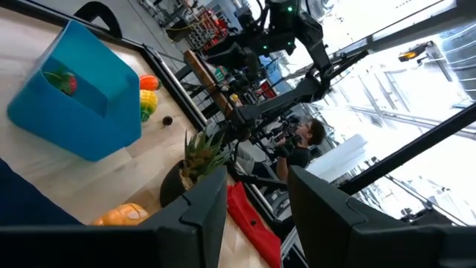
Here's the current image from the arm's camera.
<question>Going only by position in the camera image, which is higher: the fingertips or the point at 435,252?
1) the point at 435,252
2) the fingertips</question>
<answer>2)</answer>
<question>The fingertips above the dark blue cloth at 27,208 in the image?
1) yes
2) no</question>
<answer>1)</answer>
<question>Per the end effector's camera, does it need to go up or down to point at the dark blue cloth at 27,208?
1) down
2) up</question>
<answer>1)</answer>
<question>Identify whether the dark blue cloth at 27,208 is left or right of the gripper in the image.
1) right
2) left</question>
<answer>2)</answer>
